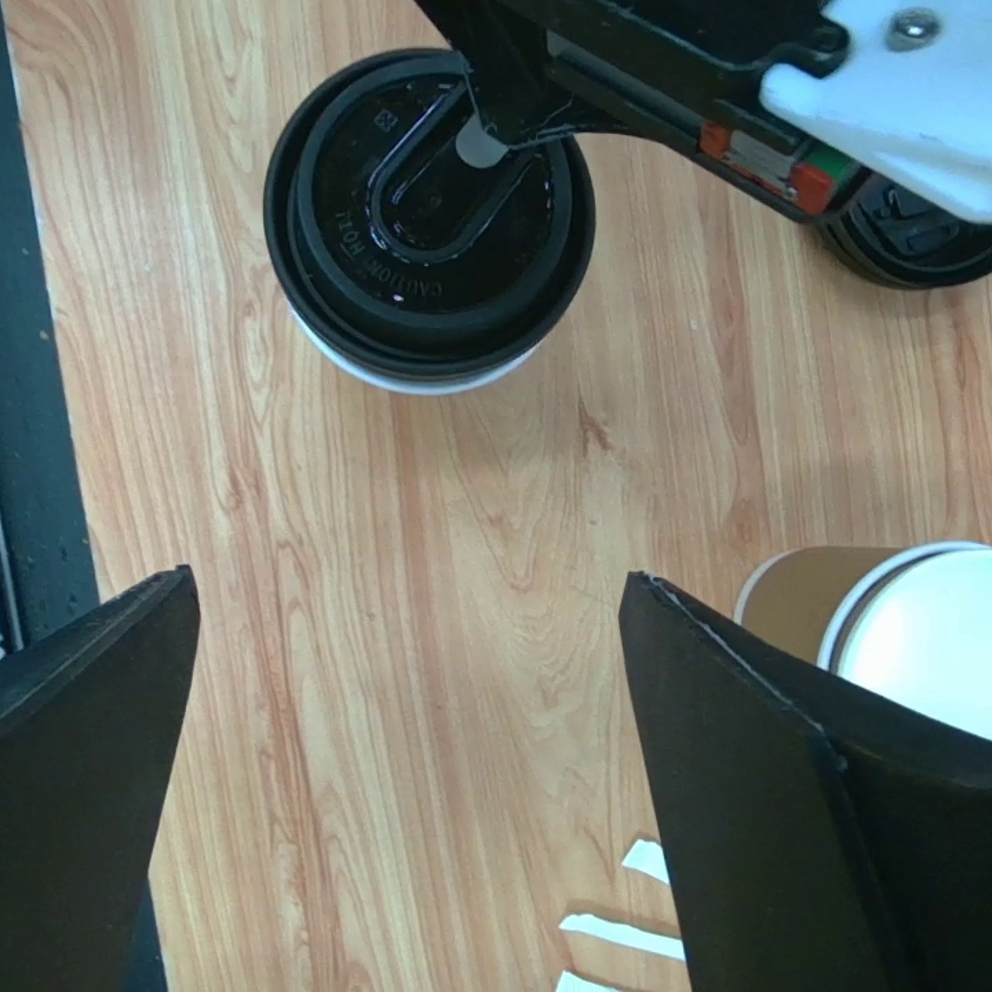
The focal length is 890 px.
**how far is the unlidded paper cup at (x=949, y=624) away from the gripper tips**
203 mm.

